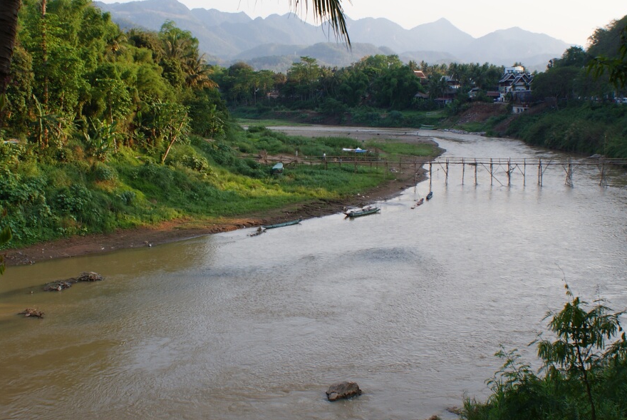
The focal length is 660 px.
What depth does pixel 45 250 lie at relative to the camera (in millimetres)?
18927

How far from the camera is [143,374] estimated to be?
37.3 feet

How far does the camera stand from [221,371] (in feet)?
37.5

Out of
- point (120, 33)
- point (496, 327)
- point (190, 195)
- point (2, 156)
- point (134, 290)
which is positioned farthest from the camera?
point (120, 33)

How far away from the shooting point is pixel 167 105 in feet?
91.4

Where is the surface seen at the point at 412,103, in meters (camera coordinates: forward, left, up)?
(79.14, -11.74, 12.66)

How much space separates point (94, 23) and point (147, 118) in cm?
458

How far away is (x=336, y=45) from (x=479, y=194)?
3025 centimetres

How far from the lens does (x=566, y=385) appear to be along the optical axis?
5.27 metres

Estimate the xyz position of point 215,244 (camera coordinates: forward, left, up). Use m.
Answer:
(21.47, 3.19, -1.13)

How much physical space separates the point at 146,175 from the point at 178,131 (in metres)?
3.78

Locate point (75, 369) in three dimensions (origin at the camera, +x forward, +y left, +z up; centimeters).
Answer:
(1151, 416, -278)

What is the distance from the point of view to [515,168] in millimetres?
41016

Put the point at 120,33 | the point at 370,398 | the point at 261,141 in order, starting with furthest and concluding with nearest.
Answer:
the point at 261,141
the point at 120,33
the point at 370,398

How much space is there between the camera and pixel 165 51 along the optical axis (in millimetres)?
37843

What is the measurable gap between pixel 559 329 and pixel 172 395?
7534 mm

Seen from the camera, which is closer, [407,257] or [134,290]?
[134,290]

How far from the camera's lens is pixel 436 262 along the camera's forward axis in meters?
19.4

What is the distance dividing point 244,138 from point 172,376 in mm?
33319

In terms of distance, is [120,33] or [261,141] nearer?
[120,33]

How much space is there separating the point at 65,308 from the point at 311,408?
24.1 ft

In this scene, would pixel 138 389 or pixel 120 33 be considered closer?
pixel 138 389

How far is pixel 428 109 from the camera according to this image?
78.2m
